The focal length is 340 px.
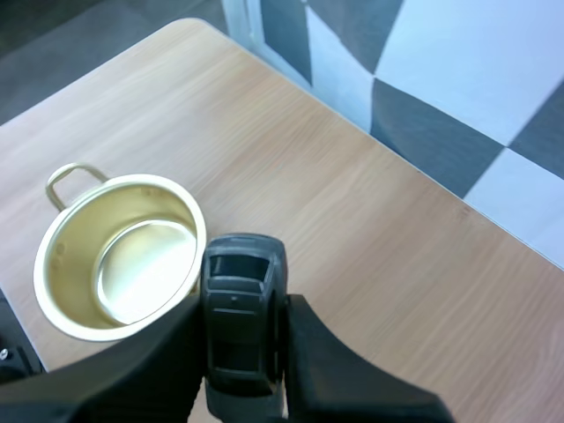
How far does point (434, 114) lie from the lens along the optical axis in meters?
0.370

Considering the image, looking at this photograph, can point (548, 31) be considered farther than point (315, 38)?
No

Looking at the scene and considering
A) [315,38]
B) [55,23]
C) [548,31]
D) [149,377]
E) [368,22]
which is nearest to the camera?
[149,377]

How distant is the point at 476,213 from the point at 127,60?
1.890 feet

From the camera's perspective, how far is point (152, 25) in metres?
1.754

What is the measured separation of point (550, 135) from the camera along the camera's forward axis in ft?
0.993

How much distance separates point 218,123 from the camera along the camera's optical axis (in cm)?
48.8

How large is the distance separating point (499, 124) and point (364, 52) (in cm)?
16.5

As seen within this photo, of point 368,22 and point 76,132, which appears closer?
point 368,22

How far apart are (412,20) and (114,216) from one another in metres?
0.380

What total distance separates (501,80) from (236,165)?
30.3cm

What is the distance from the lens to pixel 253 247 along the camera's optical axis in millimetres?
105

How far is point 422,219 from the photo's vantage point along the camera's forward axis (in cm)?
39.8

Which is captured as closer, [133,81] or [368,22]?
[368,22]

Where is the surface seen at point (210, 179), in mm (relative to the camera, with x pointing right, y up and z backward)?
(-96, 47, -445)

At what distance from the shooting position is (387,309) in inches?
14.02

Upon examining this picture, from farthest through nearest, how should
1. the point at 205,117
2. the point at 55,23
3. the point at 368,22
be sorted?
1. the point at 55,23
2. the point at 205,117
3. the point at 368,22

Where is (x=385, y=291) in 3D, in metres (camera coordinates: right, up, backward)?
(0.109, -0.081, -0.365)

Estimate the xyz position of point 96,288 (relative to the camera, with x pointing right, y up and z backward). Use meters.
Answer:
(-0.209, -0.082, -0.377)

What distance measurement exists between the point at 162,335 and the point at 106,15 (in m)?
2.261

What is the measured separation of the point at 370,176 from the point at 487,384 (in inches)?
9.85

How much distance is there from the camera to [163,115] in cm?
50.4

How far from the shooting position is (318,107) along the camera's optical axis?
486 millimetres
